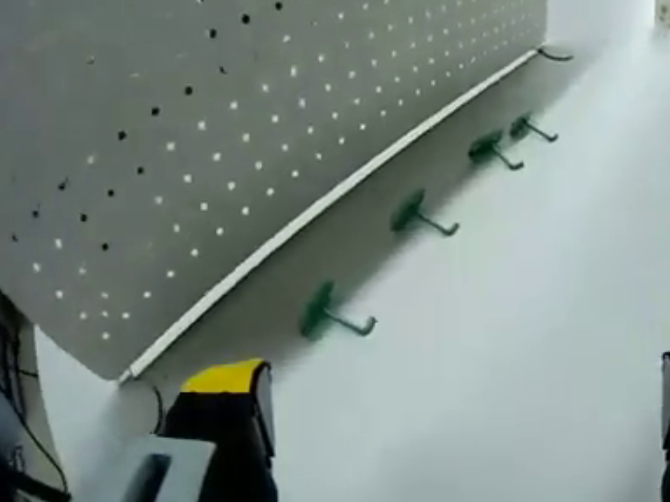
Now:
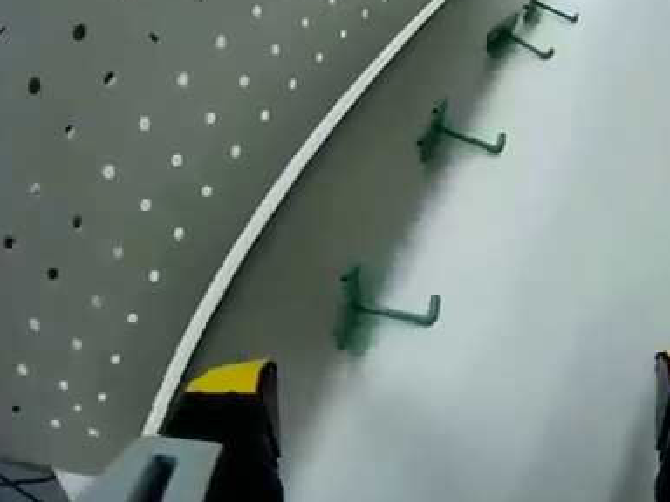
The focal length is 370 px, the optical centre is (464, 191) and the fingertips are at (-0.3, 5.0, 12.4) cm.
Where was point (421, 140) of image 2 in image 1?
[394, 215]
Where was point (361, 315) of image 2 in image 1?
[321, 317]
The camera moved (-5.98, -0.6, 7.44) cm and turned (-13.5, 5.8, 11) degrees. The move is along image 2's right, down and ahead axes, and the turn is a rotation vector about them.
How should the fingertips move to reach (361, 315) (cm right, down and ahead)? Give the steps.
Same point in image 1: (321, 317)
Lens distortion: too large to triangulate
Estimated depth ≈ 16.6 cm
Right of the camera ≈ -4.9 cm
Down from the camera ≈ 6.0 cm
From the fingertips = (right, down, depth) − fingertips = (-4.9, 6.0, 16.6) − (-0.3, 5.0, 12.4) = (-4.6, 1.0, 4.2) cm
Between the fingers? no
